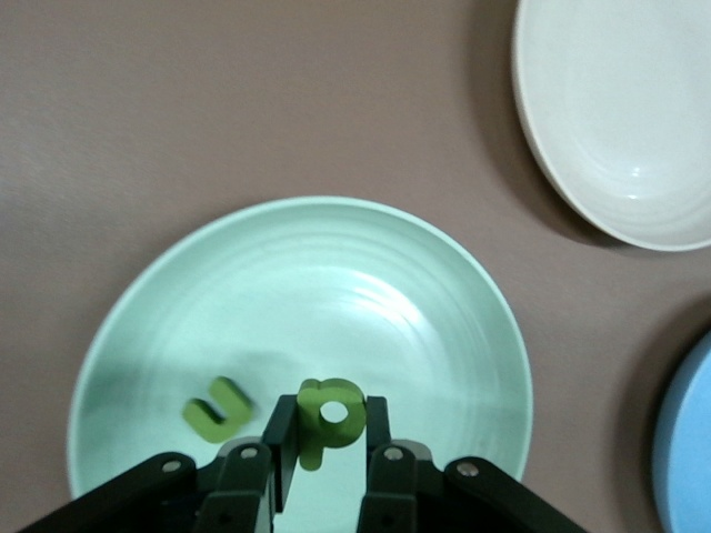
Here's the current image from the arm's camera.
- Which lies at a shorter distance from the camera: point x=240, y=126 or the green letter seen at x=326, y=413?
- The green letter seen at x=326, y=413.
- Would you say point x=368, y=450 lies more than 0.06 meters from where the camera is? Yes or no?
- Yes.
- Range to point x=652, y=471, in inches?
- 9.8 inches.
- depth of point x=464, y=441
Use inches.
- 8.6 inches.
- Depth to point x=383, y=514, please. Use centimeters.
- 8.7 centimeters.
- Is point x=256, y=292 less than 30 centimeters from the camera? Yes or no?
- Yes.
